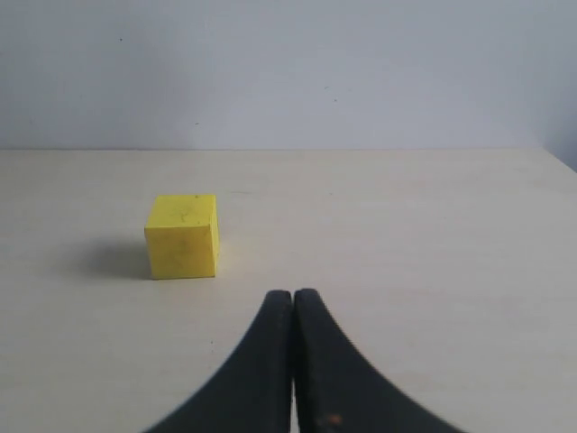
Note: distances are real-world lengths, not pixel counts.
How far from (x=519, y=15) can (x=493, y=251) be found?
0.28 m

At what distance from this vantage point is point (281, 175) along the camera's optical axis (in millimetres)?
507

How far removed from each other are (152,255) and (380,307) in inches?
6.94

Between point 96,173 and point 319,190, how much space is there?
25.6cm

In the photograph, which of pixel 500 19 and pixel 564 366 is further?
pixel 500 19

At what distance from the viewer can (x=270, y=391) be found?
71 mm

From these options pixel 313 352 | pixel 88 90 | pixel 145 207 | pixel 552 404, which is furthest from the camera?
pixel 88 90

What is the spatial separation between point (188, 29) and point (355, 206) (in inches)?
10.46

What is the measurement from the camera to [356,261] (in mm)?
371

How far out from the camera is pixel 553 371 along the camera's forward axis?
278mm

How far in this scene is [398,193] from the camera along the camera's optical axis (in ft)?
1.55

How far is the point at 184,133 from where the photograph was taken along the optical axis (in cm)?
55.6

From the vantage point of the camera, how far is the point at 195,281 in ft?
1.15

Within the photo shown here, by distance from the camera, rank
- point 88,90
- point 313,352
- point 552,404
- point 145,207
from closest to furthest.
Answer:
point 313,352
point 552,404
point 145,207
point 88,90

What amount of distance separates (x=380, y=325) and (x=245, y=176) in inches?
9.91

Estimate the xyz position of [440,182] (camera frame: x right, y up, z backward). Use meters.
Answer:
(0.170, 0.018, -0.494)

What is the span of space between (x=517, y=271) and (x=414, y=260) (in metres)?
0.08

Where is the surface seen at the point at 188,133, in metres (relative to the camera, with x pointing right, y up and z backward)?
(-0.123, 0.082, -0.556)

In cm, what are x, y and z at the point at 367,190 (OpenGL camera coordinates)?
(8.6, 0.8, -47.7)

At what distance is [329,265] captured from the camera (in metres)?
0.37

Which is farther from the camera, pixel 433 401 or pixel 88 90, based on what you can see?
pixel 88 90

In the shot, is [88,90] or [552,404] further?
[88,90]

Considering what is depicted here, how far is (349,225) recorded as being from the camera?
418 mm
